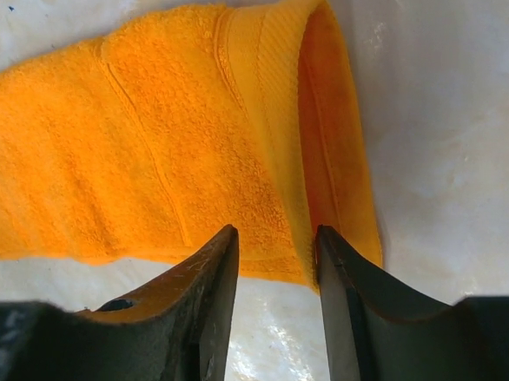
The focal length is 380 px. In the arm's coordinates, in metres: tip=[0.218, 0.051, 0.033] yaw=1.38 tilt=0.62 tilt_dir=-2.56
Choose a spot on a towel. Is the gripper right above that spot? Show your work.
Towel: at (173, 129)
Where the gripper would land: (284, 226)
Gap right in the picture ≈ -0.061 m
Gap up in the picture ≈ 0.029 m
Picture right, in the arm's axes = (cos(yaw), sin(yaw)) = (cos(1.38), sin(1.38)) = (0.190, 0.982)
Picture up, in the arm's axes = (-sin(yaw), cos(yaw)) = (-0.982, 0.190)
Move = gap right × picture right + gap up × picture up = -0.061 × (0.190, 0.982) + 0.029 × (-0.982, 0.190) = (-0.040, -0.054) m
New position = tip + move = (0.218, 0.051) + (-0.040, -0.054) = (0.178, -0.003) m
Length of the move = √((-0.040)² + (-0.054)²) = 0.067 m
Lined up (within 0.02 m)? 0.067 ≥ 0.02, so no
